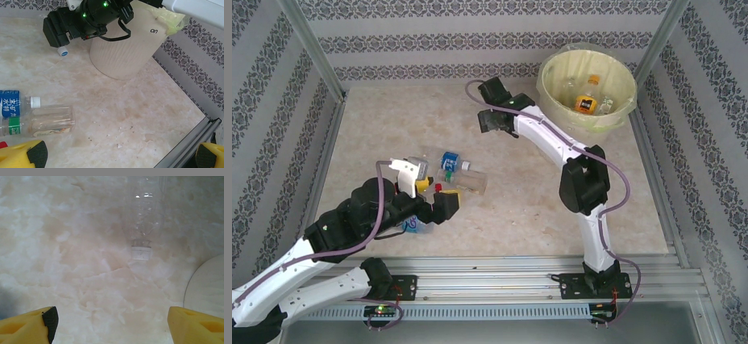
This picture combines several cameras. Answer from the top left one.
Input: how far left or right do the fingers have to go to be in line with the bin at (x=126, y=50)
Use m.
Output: Should be 0.016 m right.
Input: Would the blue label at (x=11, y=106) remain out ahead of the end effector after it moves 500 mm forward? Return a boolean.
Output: false
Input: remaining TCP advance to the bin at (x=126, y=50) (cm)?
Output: The bin at (x=126, y=50) is 41.0 cm ahead.
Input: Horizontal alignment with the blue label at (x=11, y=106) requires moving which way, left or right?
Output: For the blue label at (x=11, y=106), it's left.
